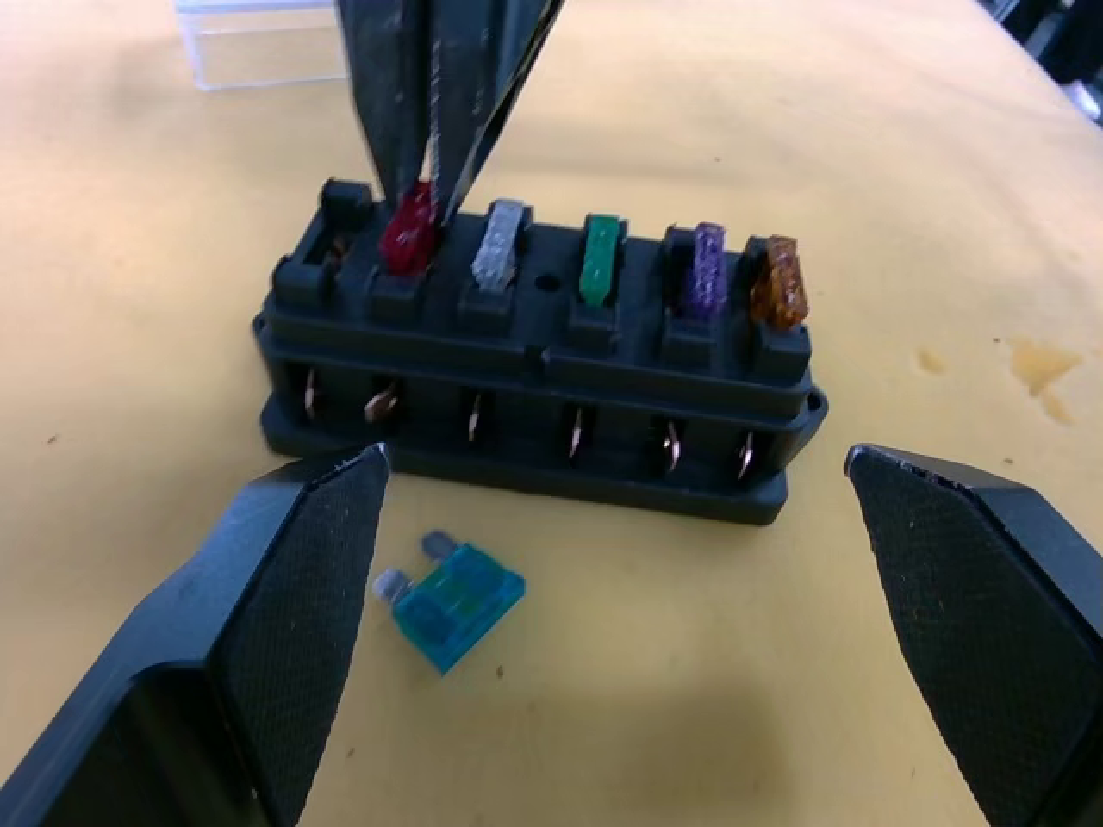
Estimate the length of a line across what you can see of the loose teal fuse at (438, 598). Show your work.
Actual size ≈ 1.9 cm
Edges: (404, 634), (485, 552)
Apparent size = √((485 − 404)² + (634 − 552)²) = 115 px
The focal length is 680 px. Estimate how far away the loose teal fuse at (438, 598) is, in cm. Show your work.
Distance from the camera = focal length × actual size ÷ apparent size = 680 × 1.9 ÷ 115 = 11.2 cm
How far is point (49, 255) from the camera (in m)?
0.154
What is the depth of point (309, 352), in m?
0.114
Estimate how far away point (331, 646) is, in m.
0.077
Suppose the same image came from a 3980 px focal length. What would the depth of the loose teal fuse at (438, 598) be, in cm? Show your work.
Distance from the camera = focal length × actual size ÷ apparent size = 3980 × 1.9 ÷ 115 = 65.8 cm
